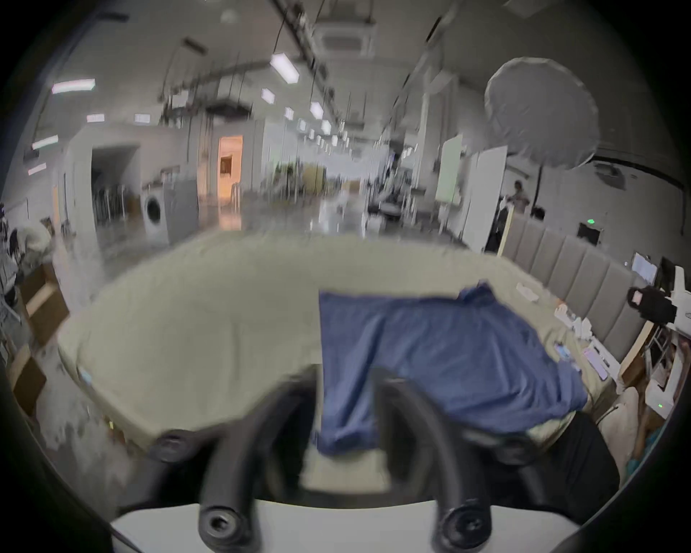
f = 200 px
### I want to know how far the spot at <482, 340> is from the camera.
It's 0.422 meters away.

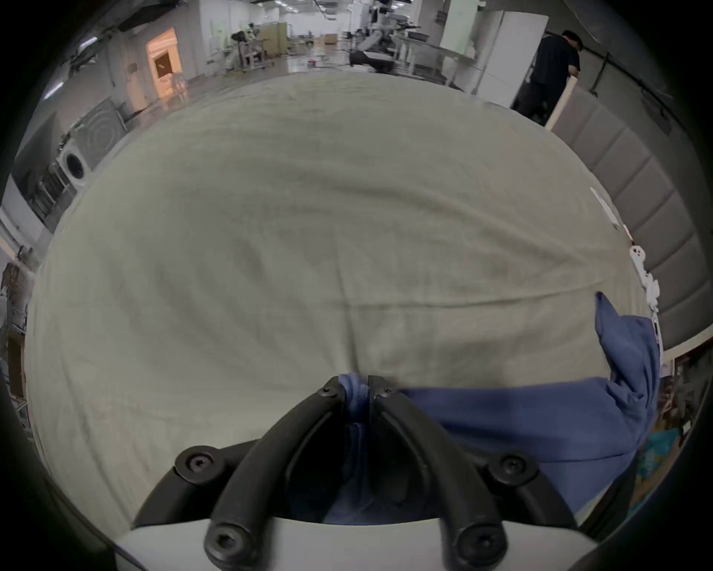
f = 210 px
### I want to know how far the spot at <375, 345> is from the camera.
It's 0.120 meters away.

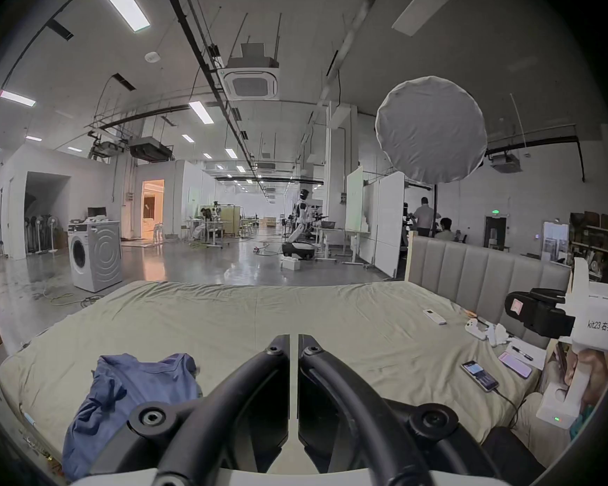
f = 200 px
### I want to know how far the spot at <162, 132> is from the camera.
It's 5.302 meters away.

